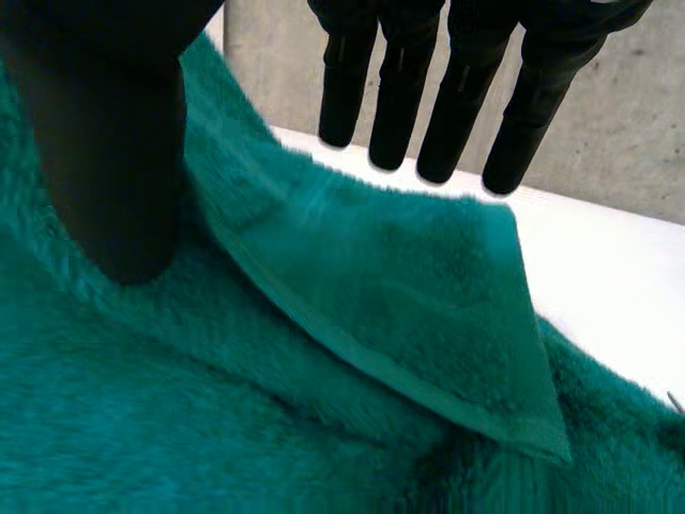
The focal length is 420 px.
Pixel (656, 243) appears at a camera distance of 37.6 cm.
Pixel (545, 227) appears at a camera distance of 37.0 cm.
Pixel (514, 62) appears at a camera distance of 53.1 cm.
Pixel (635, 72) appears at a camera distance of 45.8 cm.
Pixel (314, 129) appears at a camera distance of 76.2 cm.
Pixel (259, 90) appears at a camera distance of 82.5 cm.
